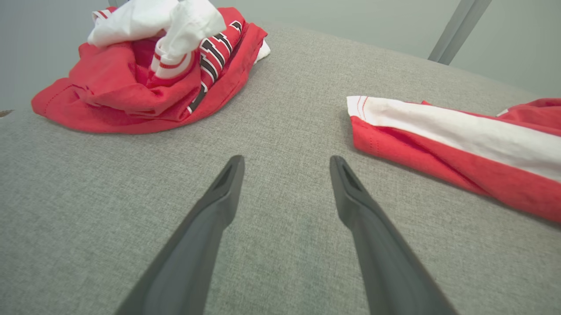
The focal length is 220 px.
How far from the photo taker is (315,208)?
0.465 ft

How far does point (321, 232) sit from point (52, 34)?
2.693 ft

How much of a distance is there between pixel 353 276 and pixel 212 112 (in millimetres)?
157

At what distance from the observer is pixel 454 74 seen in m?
0.310

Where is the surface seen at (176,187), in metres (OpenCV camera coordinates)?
(-0.070, 0.026, 0.142)

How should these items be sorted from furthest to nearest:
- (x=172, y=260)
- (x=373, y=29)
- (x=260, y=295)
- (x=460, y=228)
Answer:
1. (x=373, y=29)
2. (x=460, y=228)
3. (x=260, y=295)
4. (x=172, y=260)

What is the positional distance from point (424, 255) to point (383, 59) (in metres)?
0.270

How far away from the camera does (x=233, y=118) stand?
0.185m

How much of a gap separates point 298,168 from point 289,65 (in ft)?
0.495

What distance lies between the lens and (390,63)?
296 mm

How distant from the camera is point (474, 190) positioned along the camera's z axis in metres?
0.156

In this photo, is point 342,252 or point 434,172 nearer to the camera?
point 342,252

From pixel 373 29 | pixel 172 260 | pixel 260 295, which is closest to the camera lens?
pixel 172 260

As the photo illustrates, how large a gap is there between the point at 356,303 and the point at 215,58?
20.3 cm

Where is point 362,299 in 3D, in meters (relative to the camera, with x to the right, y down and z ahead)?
(0.044, 0.082, 0.113)

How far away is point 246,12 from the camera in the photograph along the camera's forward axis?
26.31 inches

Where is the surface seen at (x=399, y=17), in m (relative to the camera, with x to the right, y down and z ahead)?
(0.317, -0.354, 0.564)

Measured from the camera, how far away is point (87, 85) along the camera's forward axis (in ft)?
0.462

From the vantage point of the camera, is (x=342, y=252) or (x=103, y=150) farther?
(x=103, y=150)

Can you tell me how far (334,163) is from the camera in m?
0.097

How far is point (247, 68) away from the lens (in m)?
0.209

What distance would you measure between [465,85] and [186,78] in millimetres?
341

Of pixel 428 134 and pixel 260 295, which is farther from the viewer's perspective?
pixel 428 134
